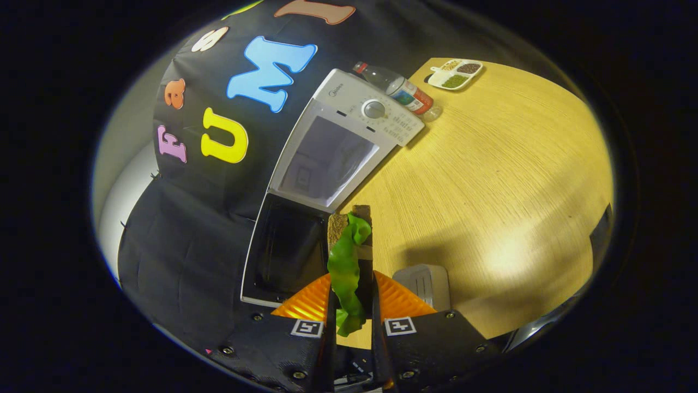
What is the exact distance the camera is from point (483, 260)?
16.4 cm

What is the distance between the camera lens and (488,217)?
7.08 inches

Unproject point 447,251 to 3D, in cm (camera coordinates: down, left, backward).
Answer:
(7.6, -13.0, -21.6)

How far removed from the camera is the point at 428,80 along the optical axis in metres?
0.356

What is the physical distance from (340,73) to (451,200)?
0.297 m

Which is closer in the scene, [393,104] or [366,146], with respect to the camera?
[393,104]

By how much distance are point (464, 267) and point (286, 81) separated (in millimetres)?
764

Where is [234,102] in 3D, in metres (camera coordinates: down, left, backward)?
(-0.482, 0.498, -0.495)

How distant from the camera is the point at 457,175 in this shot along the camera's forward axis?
244mm

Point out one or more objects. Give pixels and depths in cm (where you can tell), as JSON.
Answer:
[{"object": "round dial", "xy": [374, 109], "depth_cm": 28.4}, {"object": "small grey box", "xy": [425, 284]}, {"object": "white divided dish", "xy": [456, 73]}, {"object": "plastic bottle", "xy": [406, 91], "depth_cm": 26.8}, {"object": "white microwave", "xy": [349, 95], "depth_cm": 25.9}, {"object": "food", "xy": [346, 268]}]

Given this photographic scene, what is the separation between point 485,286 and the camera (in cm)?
14.5

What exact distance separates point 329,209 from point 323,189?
7.5cm

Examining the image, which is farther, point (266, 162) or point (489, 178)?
point (266, 162)

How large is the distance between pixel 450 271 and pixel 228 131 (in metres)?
0.950

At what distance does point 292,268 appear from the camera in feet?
1.007

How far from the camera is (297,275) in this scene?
11.73 inches

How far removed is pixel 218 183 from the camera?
83.7 cm

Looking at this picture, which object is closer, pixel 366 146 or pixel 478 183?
pixel 478 183
